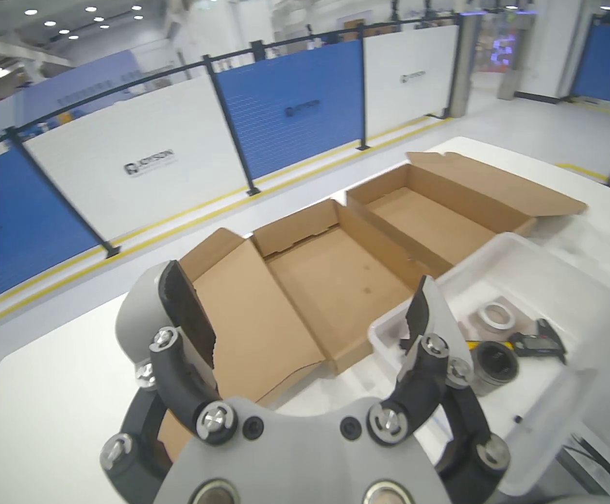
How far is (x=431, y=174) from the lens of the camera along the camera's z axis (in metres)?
0.58

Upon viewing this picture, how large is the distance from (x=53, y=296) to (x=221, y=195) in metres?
1.70

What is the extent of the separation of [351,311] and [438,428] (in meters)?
0.20

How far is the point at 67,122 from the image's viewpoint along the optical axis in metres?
1.53

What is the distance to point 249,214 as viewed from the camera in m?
2.17

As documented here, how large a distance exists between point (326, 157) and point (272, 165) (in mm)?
689

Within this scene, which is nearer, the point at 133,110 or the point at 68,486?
the point at 68,486

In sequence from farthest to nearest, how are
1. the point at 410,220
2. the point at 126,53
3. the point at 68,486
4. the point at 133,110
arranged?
the point at 126,53, the point at 133,110, the point at 410,220, the point at 68,486

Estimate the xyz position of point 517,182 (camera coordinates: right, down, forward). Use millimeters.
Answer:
(505, -167, 542)

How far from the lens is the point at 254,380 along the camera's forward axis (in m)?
0.31

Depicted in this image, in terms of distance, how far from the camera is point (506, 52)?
3128mm

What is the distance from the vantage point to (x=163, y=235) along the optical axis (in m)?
2.12

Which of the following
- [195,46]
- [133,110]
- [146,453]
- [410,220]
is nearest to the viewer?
[146,453]

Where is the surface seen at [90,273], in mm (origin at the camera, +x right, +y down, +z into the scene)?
(-1892, 182, 1909)

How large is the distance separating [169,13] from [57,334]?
2.91m

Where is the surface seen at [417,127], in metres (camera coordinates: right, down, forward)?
(1.446, -1.608, 3.025)

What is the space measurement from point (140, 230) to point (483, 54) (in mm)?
5229

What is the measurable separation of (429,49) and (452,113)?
0.91m

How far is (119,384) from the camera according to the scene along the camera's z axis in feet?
1.21

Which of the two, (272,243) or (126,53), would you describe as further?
(126,53)

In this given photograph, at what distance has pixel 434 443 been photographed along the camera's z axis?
0.26 meters

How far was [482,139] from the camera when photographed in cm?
252.3

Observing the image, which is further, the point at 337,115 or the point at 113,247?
the point at 337,115
